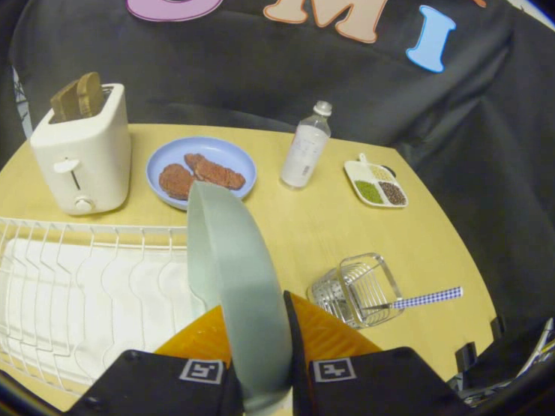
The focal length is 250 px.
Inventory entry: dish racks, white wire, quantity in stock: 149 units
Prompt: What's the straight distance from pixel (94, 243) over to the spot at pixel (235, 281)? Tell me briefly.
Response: roughly 307 mm

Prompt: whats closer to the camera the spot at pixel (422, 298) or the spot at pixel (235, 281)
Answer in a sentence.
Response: Pretty sure it's the spot at pixel (235, 281).

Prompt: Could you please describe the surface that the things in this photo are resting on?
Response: They are resting on a light yellow, wood-like tabletop.

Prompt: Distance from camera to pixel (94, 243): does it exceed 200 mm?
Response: Yep.

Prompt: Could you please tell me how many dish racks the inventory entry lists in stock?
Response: 149 units

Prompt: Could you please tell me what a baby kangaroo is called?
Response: A baby kangaroo is called a joey.

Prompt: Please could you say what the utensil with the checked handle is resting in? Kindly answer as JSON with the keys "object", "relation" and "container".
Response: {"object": "utensil with a checked handle", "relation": "in", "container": "metal wire basket"}

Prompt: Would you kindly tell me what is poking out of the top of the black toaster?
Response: The toaster is white; slices of bread.

